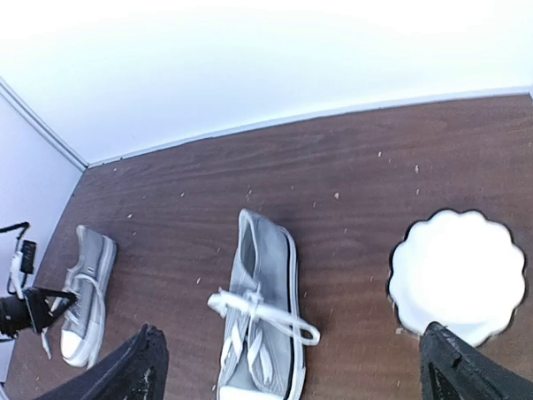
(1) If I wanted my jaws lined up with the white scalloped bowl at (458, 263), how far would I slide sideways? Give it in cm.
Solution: right: 16.5
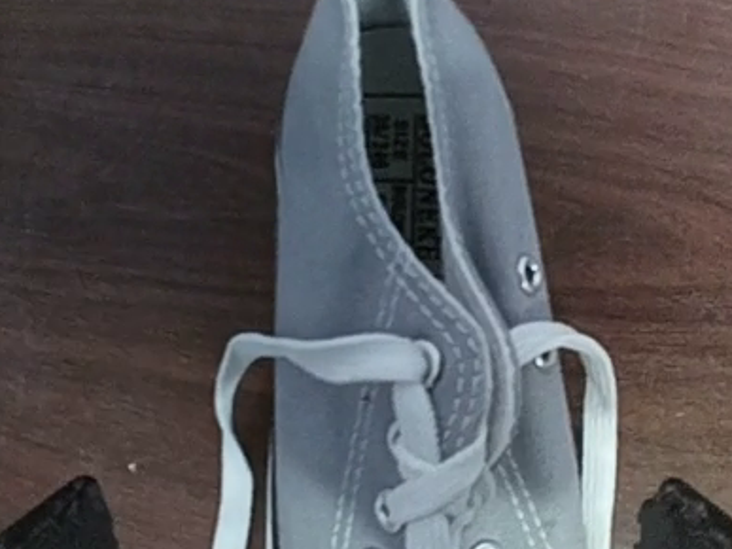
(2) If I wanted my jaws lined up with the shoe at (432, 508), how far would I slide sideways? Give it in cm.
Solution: right: 1.0
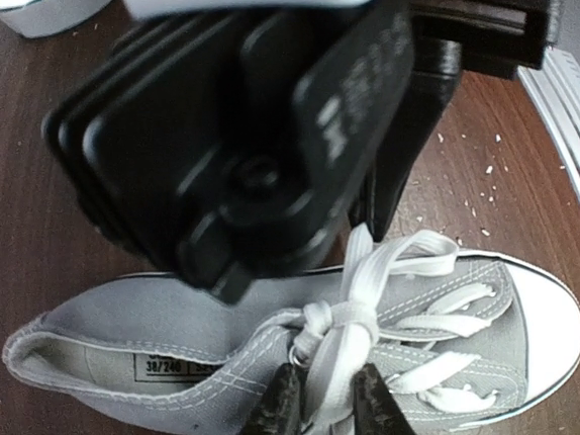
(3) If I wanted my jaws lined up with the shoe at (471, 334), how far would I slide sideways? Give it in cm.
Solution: right: 5.6
